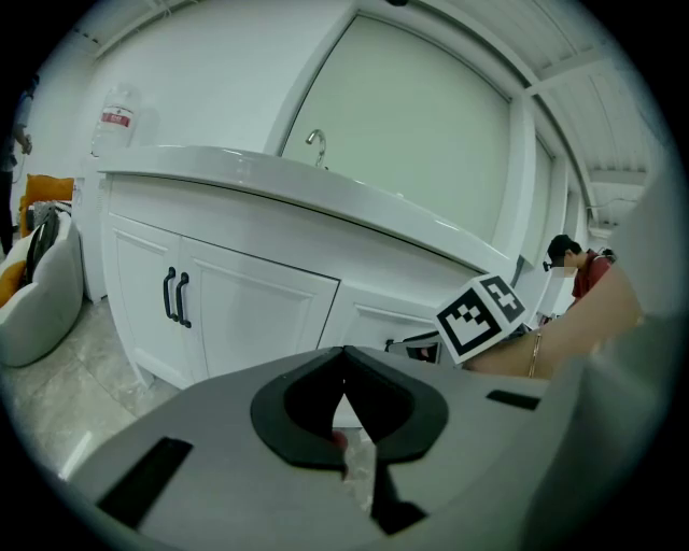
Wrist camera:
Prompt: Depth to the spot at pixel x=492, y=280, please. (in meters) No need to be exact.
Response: about 0.14 meters

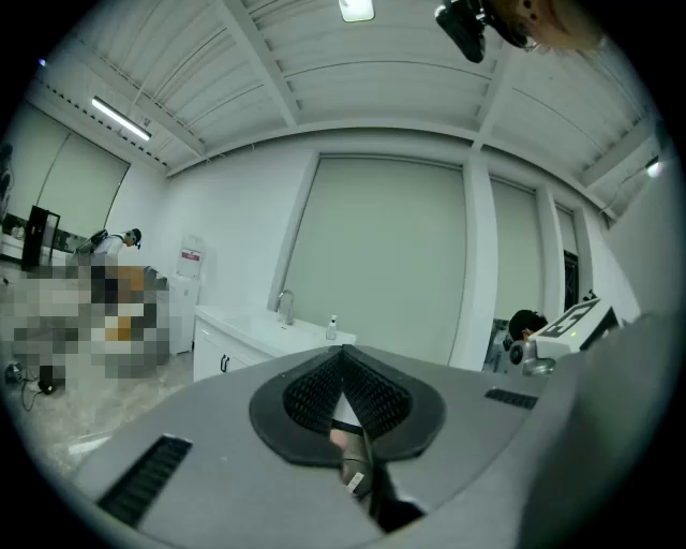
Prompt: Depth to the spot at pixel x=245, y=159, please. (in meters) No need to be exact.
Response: about 1.78 meters

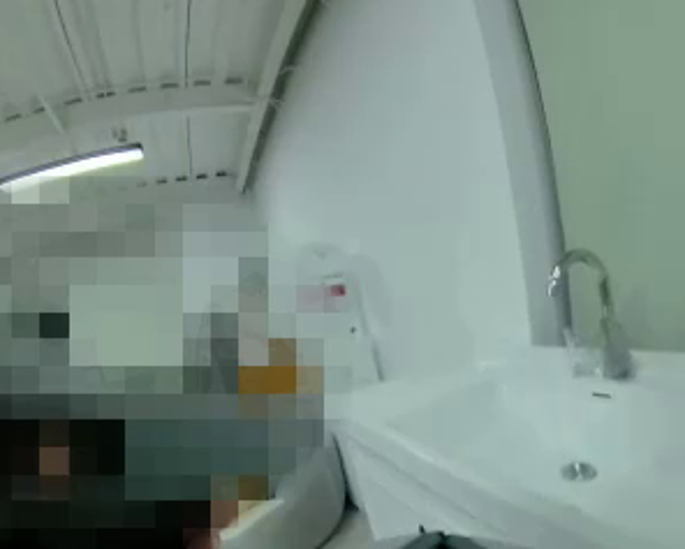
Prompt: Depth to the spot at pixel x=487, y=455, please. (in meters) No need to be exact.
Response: about 0.61 meters

